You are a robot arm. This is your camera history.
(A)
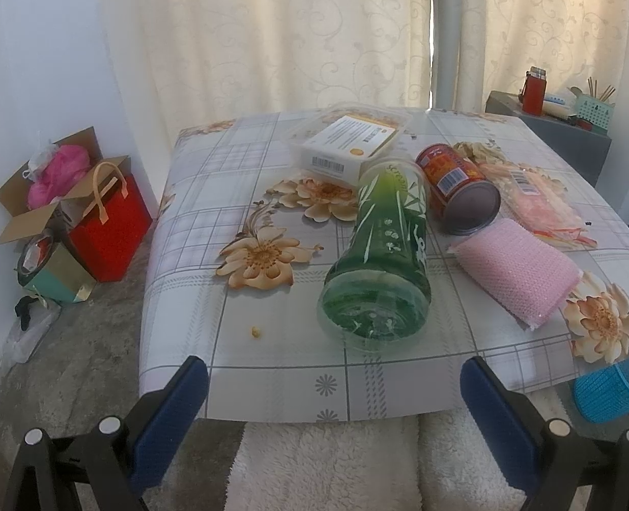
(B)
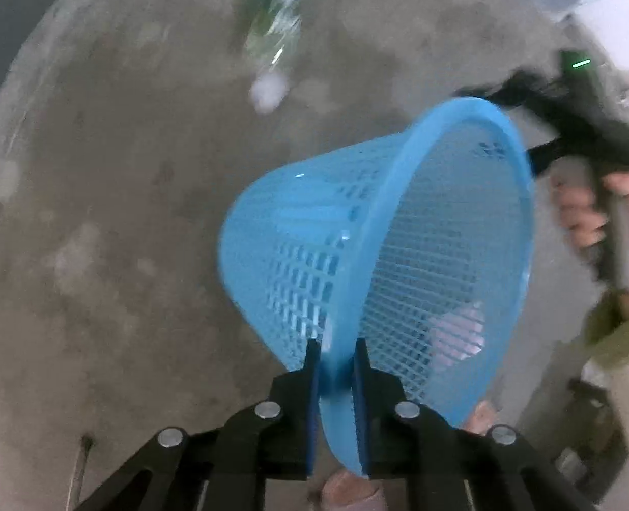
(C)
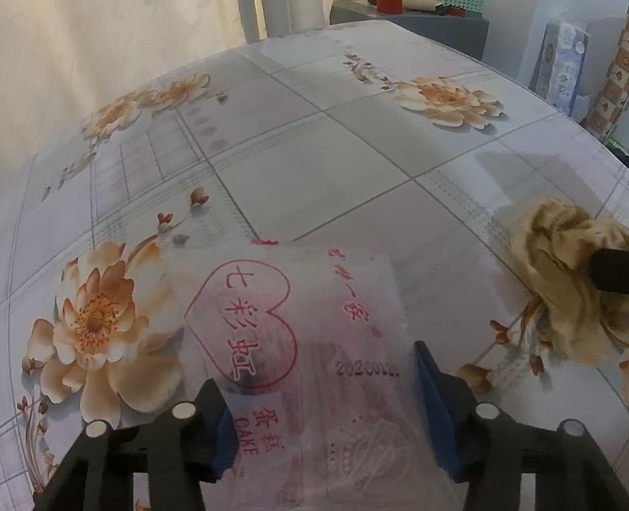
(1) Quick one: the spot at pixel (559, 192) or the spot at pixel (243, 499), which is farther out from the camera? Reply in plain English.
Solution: The spot at pixel (559, 192) is farther.
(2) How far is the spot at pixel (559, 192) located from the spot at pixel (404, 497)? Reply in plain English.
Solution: Straight line: 224 millimetres.
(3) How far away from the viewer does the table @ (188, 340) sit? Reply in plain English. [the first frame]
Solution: Somewhere near 229 millimetres.
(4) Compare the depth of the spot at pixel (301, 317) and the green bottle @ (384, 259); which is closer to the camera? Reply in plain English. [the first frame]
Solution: It looks like the green bottle @ (384, 259) is nearer.
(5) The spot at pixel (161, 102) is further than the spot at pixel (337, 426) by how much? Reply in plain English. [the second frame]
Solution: That's about 212 millimetres.
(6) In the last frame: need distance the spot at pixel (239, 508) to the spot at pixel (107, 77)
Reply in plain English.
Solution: Looks like 1019 millimetres.
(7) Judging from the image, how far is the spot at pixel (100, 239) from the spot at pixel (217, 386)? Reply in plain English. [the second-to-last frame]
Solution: Best guess: 234 millimetres.
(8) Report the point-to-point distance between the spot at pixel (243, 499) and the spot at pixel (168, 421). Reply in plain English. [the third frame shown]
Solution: Best guess: 48 millimetres.
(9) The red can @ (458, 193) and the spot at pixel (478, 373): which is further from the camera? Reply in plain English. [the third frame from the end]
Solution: The red can @ (458, 193) is the more distant one.
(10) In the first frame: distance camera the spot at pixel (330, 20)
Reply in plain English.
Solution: Looks like 890 millimetres.
